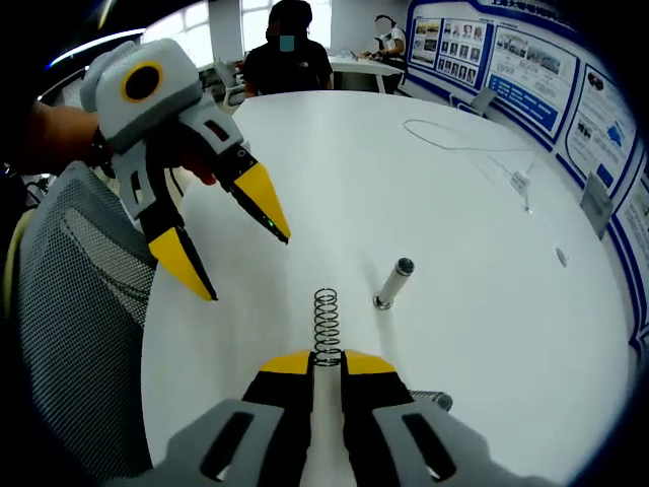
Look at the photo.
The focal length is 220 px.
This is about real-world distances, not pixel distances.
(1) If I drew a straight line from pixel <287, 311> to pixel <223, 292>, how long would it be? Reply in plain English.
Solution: The distance from pixel <287, 311> to pixel <223, 292> is 6.1 centimetres.
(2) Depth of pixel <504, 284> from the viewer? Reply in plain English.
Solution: The camera is separated from pixel <504, 284> by 17.7 centimetres.
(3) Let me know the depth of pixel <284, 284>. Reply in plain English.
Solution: In camera coordinates, pixel <284, 284> has a depth of 17.6 centimetres.
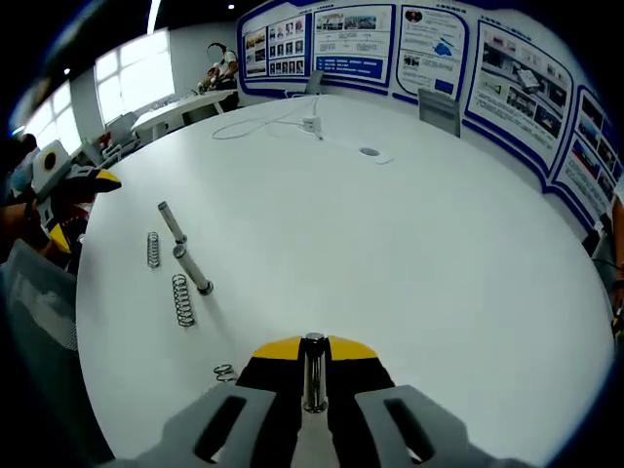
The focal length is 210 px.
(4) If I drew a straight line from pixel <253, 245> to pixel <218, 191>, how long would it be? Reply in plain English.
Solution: The distance from pixel <253, 245> to pixel <218, 191> is 13.1 centimetres.
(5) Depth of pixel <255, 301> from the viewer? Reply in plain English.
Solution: The camera is separated from pixel <255, 301> by 17.0 centimetres.
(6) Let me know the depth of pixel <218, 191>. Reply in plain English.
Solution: In camera coordinates, pixel <218, 191> has a depth of 28.0 centimetres.
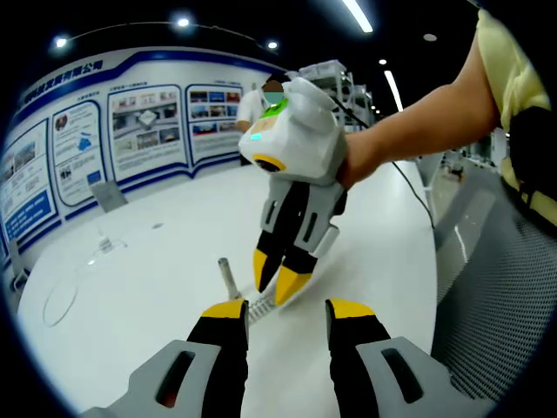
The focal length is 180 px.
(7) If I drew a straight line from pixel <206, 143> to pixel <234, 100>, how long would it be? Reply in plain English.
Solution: The distance from pixel <206, 143> to pixel <234, 100> is 80.2 centimetres.
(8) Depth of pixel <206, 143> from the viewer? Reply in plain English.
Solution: The camera is separated from pixel <206, 143> by 215.2 centimetres.
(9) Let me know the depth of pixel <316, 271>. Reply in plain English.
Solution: In camera coordinates, pixel <316, 271> has a depth of 24.3 centimetres.
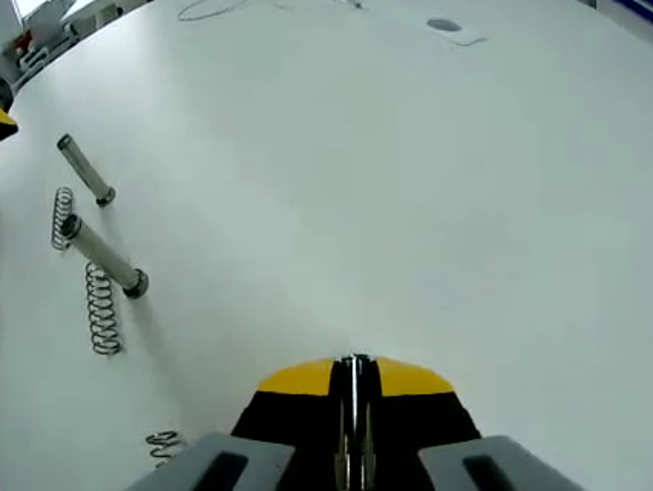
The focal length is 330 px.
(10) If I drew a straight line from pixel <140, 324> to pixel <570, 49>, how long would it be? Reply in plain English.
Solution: The distance from pixel <140, 324> to pixel <570, 49> is 50.0 centimetres.
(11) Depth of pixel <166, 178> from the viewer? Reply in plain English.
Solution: The camera is separated from pixel <166, 178> by 19.3 centimetres.
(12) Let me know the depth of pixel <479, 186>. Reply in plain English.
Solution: In camera coordinates, pixel <479, 186> has a depth of 16.6 centimetres.
